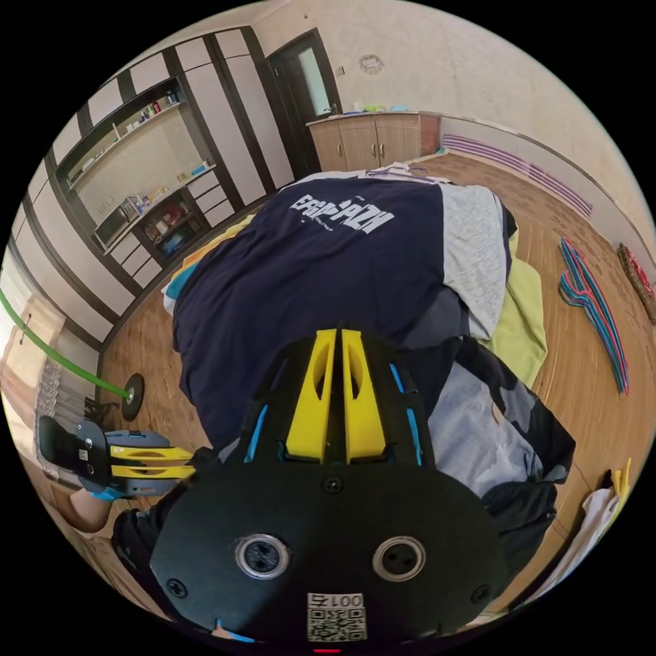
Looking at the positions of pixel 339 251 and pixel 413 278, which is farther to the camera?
pixel 339 251

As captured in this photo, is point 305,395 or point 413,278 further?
point 413,278

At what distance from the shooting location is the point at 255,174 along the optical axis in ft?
6.006

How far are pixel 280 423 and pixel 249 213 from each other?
9.050 feet

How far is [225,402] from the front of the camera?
22.6 centimetres

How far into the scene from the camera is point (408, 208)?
0.259 m

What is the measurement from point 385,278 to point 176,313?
0.441 meters

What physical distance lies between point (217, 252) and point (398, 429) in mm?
468

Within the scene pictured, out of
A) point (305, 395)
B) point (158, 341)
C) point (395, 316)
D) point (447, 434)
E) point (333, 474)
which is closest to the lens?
point (333, 474)

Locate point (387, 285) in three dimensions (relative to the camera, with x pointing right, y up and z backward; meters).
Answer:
(0.070, 0.059, -0.222)

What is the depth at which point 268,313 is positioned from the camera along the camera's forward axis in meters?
0.248

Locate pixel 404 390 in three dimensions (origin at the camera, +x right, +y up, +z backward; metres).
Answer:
(0.032, -0.024, -0.077)

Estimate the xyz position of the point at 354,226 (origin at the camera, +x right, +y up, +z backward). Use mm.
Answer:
(40, 173, -281)

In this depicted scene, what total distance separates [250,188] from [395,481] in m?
2.870

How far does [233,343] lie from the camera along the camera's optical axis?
0.243 meters

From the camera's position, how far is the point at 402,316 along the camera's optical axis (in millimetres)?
211

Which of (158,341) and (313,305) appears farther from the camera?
(158,341)

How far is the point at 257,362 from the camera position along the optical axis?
233mm

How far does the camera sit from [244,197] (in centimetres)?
195.0

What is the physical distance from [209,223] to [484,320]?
107.76 inches

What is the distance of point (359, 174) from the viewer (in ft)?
1.428

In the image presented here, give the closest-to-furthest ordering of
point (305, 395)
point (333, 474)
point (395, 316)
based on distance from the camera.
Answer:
1. point (333, 474)
2. point (305, 395)
3. point (395, 316)

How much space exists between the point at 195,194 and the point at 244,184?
2.071 ft
